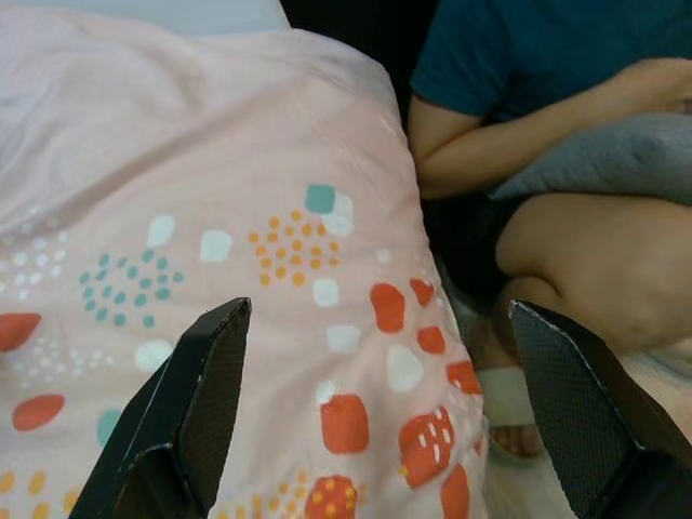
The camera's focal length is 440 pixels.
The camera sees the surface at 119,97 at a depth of 313 millimetres.
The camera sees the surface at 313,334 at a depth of 241 millimetres.
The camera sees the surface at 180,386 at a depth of 75 millimetres.
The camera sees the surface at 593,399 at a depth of 77 millimetres.
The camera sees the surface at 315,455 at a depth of 202 millimetres.
